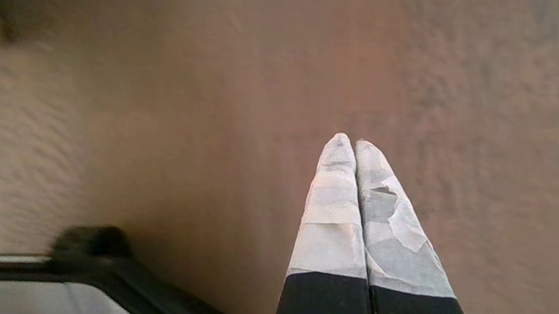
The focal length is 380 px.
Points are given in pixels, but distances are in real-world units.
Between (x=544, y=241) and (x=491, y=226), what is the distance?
0.320 ft

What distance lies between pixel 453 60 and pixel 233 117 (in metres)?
0.359

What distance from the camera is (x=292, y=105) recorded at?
60.0cm

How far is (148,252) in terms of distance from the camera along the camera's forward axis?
25.01 inches

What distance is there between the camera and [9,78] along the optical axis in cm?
64.5

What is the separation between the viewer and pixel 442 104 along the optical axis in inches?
22.61

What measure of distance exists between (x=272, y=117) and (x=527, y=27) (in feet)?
1.395

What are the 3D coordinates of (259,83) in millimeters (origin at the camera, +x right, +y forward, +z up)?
(-30, 603, 116)

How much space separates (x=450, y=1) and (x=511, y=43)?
0.383ft

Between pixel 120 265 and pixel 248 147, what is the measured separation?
0.877ft

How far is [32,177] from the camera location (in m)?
0.650

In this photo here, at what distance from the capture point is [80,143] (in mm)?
639

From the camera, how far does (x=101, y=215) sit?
25.24 inches

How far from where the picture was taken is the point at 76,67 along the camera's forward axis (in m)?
0.633

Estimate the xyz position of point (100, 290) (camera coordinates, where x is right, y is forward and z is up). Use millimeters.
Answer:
(-169, 367, -127)

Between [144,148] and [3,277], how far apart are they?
28.2 cm

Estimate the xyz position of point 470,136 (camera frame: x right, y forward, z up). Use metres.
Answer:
(0.305, 0.572, 0.034)

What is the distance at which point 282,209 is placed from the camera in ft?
1.997
